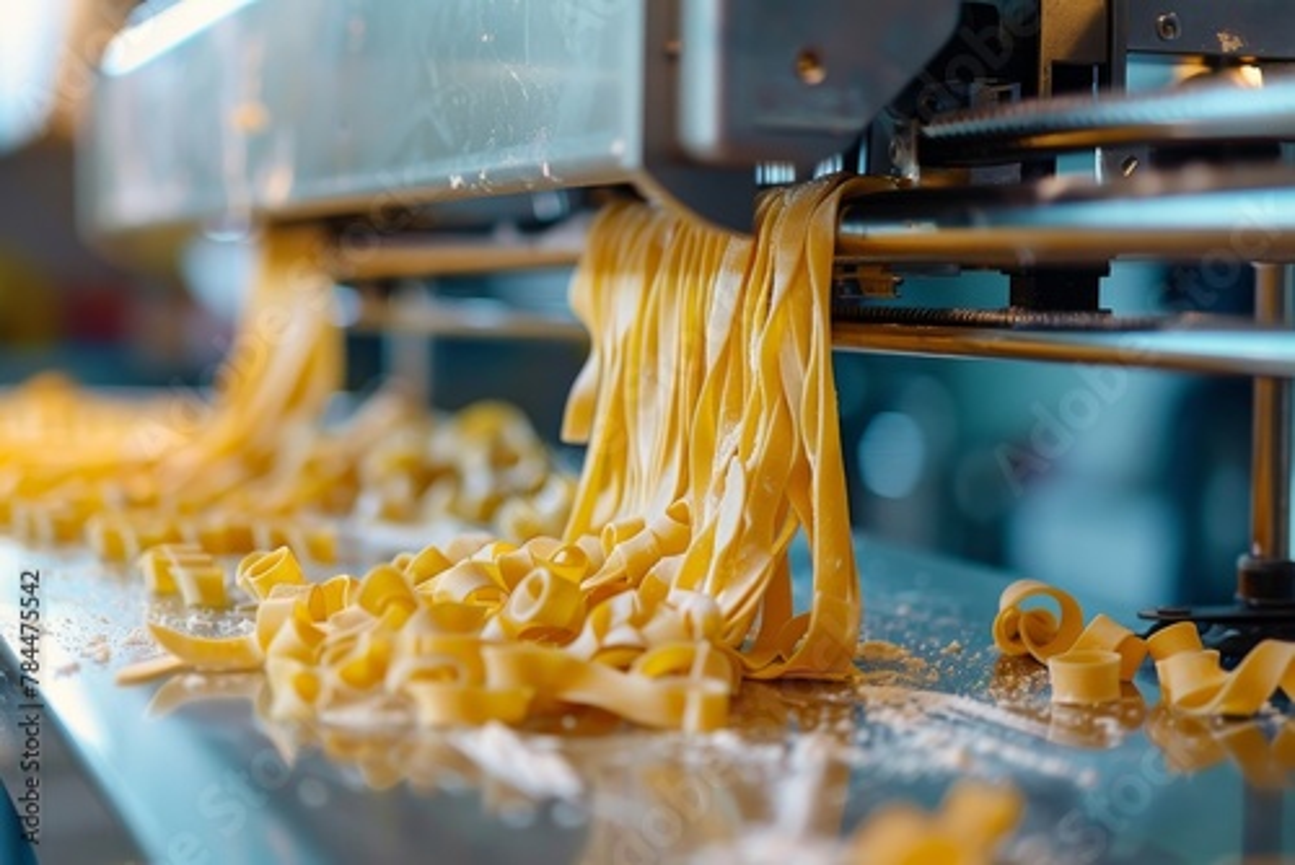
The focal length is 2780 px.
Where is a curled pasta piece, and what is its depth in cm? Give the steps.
Location: (208, 648)
Opposite edges: (154, 638), (262, 659)
Apparent size = sqrt((262 - 154)**2 + (659 - 638)**2) = 110 px
Actual size ~ 2.4 cm
Depth = focal length * actual size / apparent size = 2780 * 2.4 / 110 = 60.7 cm
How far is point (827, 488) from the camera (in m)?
0.582
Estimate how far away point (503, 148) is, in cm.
65.0
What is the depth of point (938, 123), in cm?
60.2
